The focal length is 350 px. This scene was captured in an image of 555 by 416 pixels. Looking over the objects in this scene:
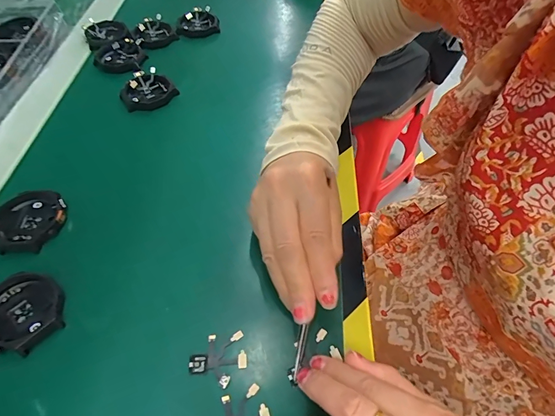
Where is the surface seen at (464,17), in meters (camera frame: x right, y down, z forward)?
(0.122, -0.124, 0.227)

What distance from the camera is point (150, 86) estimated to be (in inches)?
14.68

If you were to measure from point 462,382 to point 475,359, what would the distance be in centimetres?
2.3

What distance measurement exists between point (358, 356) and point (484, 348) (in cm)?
15.4

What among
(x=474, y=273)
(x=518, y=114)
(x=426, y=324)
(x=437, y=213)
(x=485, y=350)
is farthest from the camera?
(x=437, y=213)

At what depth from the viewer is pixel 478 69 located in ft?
0.667

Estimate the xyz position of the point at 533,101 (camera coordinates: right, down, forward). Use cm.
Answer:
(14.1, -5.9, 19.2)

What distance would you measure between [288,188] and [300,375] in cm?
11.3

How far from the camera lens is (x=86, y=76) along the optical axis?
38.7 cm

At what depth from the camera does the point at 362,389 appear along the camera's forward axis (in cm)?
18.6

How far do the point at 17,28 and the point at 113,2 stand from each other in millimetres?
167

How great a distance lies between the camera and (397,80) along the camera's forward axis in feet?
2.579

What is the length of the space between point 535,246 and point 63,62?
0.484m

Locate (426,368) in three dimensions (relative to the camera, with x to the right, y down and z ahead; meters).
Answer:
(0.139, 0.151, 0.326)

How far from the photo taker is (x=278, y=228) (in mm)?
211

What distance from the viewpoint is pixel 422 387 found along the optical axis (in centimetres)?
32.8

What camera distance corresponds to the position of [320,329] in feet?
0.753

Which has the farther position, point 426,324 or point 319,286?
point 426,324

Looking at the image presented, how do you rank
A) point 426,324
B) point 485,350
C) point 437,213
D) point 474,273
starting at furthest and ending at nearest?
point 437,213 → point 426,324 → point 485,350 → point 474,273

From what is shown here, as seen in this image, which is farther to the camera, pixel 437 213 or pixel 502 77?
pixel 437 213

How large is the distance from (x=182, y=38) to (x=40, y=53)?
0.510ft

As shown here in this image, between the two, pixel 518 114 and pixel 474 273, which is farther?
pixel 474 273

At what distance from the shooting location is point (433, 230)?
36.6 cm
